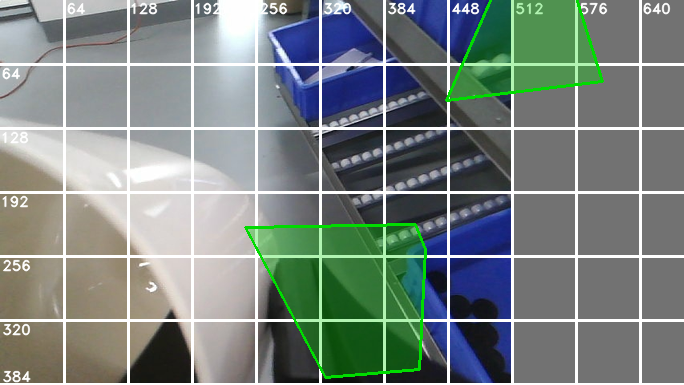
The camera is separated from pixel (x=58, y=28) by 2.16 meters.
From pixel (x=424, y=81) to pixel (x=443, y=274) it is 0.61 meters.
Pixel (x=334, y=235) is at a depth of 1.33 meters.
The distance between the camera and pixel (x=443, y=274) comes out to 1.11 meters.
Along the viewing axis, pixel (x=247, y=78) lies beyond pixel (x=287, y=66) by 0.54 meters.
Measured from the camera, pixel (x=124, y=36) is 2.13 meters away.
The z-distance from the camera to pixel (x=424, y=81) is 0.76 meters.
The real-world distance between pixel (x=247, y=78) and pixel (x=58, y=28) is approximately 1.11 meters.
